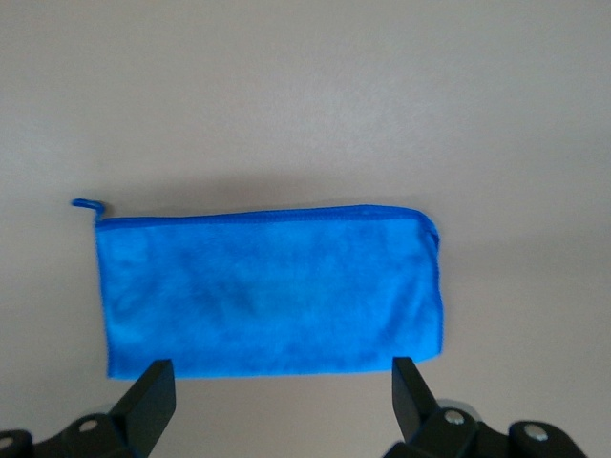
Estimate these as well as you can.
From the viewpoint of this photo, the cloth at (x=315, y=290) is 31 centimeters away.
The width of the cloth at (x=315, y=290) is 14 centimeters.
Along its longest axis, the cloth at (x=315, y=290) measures 29 centimeters.
